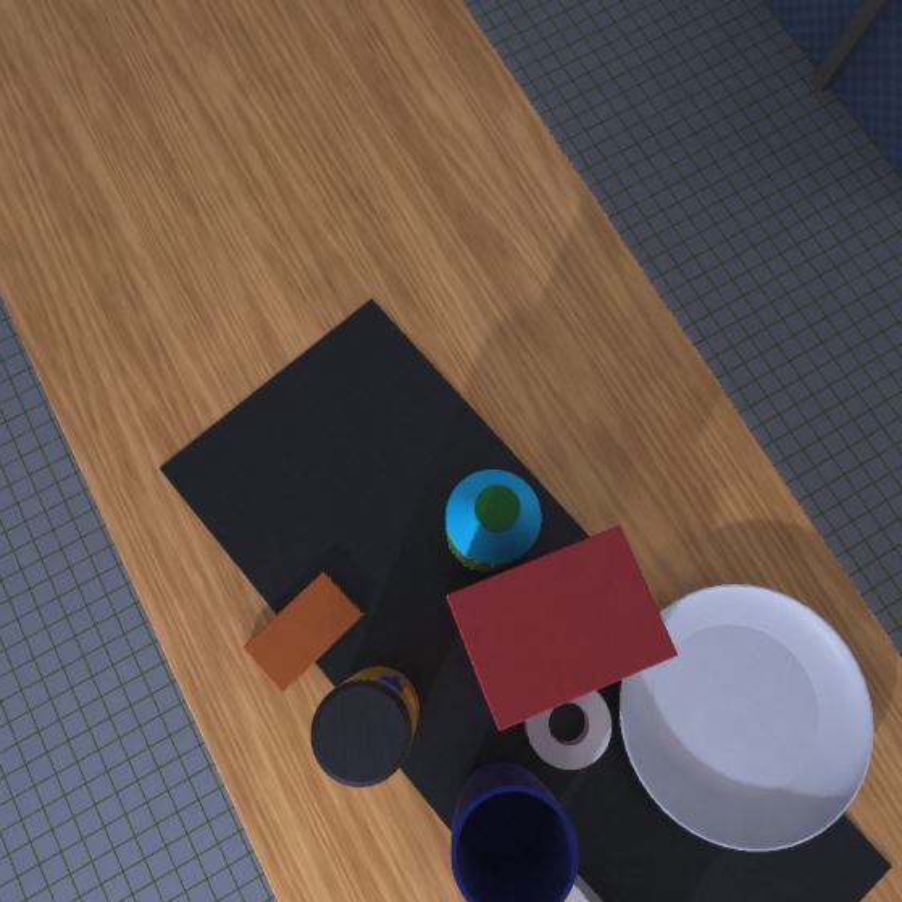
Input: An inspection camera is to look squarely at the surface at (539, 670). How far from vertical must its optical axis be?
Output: 0°
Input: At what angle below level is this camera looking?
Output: 77°
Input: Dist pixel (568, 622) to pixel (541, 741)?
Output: 21.9 cm
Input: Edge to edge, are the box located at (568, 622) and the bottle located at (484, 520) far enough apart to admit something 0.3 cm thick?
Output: yep
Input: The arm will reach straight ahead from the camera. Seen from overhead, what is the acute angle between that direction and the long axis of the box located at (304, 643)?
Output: 45°
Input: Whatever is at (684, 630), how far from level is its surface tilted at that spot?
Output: 15°
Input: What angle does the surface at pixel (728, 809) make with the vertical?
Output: 73°
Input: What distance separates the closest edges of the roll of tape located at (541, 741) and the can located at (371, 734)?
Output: 8.5 cm
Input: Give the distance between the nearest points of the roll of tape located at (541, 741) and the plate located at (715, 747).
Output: 0.7 cm
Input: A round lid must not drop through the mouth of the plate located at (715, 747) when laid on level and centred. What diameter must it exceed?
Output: 19.3 cm
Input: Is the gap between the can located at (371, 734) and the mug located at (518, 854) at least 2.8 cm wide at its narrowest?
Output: yep
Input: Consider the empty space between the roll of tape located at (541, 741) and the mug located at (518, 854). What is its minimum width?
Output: 1.3 cm
